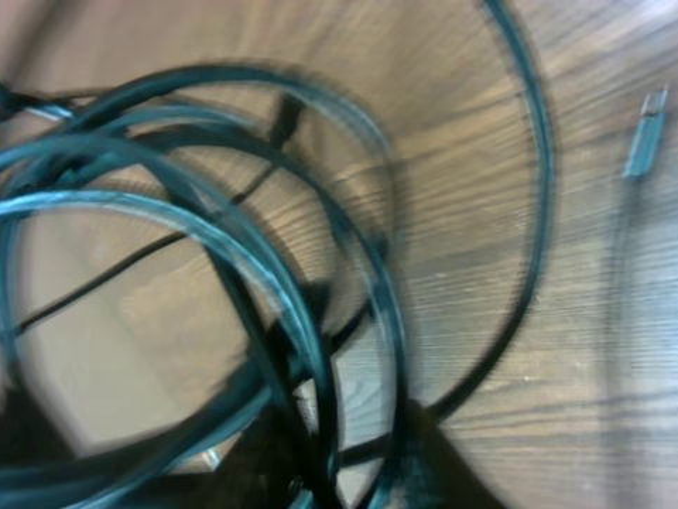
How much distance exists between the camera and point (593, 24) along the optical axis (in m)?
0.17

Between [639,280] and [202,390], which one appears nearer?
[639,280]

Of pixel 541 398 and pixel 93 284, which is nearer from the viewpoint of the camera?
pixel 541 398

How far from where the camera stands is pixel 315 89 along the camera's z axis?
28.1 cm

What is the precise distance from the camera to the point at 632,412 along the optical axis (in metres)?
0.24

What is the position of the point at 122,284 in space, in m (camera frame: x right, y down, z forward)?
(-0.341, 0.048, 0.735)

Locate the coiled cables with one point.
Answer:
(262, 283)

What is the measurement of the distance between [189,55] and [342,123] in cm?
15.1

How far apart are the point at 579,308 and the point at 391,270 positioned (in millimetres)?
120

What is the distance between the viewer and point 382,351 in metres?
0.36

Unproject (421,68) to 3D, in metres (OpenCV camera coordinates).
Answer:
(0.042, -0.093, 0.227)

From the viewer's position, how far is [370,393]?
401mm

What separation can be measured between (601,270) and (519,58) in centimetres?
10.6

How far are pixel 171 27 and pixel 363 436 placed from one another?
390 mm

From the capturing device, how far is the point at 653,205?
186 mm

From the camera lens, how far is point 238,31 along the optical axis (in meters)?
0.30

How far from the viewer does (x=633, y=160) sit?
0.18 m

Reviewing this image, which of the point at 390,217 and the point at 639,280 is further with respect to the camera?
the point at 390,217
